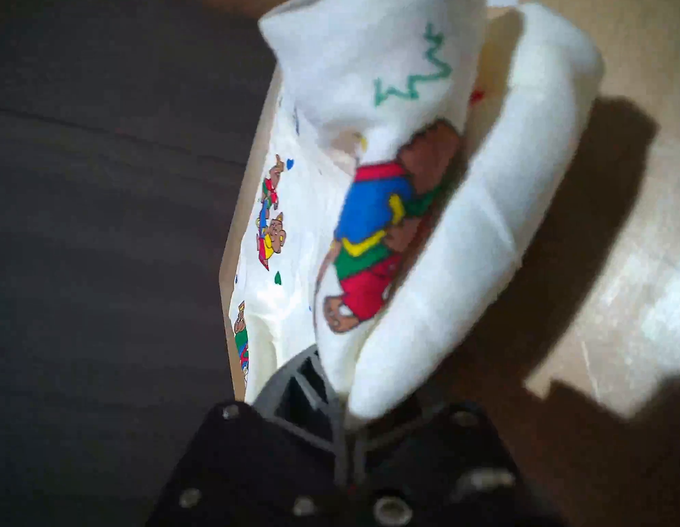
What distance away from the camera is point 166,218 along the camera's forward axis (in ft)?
3.147

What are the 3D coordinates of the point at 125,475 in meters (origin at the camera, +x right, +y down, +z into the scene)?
(-0.993, 0.977, 1.370)

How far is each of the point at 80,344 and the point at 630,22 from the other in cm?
141.0

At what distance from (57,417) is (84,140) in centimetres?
107.3

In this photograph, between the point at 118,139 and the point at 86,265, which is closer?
the point at 118,139

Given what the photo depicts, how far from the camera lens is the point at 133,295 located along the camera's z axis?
40.69 inches

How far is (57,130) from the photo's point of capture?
0.746m

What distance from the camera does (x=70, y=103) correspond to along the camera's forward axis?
72.9cm

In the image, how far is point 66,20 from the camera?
24.73 inches

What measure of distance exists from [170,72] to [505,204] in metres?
0.979

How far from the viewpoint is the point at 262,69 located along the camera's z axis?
2.779 feet

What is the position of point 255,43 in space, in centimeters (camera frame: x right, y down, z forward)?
(-22.5, -57.3, 80.8)

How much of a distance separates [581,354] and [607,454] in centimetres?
2.5

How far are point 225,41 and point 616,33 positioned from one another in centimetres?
95.2

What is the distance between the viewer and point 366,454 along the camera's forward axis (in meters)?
0.074

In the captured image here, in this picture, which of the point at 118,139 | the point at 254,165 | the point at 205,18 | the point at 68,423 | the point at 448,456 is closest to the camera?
the point at 448,456

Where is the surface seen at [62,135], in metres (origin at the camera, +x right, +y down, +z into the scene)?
(-0.724, -0.326, 0.757)

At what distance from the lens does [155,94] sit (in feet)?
2.607

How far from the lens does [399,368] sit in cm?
7.7

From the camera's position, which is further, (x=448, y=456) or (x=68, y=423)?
(x=68, y=423)

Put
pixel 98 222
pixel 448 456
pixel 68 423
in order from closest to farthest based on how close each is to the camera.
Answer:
pixel 448 456 < pixel 98 222 < pixel 68 423

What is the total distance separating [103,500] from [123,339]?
0.923 metres
